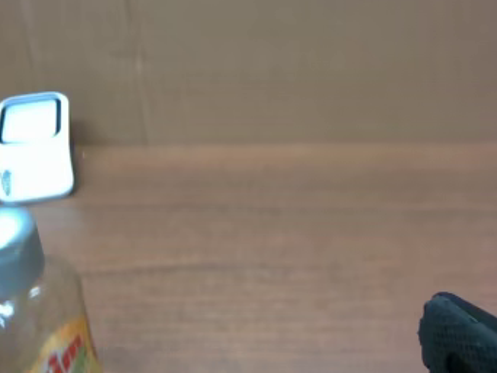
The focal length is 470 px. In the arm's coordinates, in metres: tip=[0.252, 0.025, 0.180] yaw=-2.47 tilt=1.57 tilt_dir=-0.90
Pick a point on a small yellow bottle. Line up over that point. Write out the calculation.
Small yellow bottle: pixel (34, 367)
Spot straight below the gripper: below the image
Error right in the image ≈ -0.075 m
Error up in the image ≈ 0.066 m
Image right, in the arm's axes = (cos(yaw), sin(yaw)) = (cos(-2.47), sin(-2.47)) = (-0.783, -0.622)
Image up, in the arm's axes = (-sin(yaw), cos(yaw)) = (0.622, -0.783)
Move = error right × image right + error up × image up = -0.075 × (-0.783, -0.622) + 0.066 × (0.622, -0.783) = (0.100, -0.005) m
New position = tip + move = (0.252, 0.025) + (0.100, -0.005) = (0.352, 0.020) m
Length of the move = √(0.100² + (-0.005)²) = 0.100 m
Lined up to begin with (within 0.02 m)? 0.100 ≥ 0.02, so no
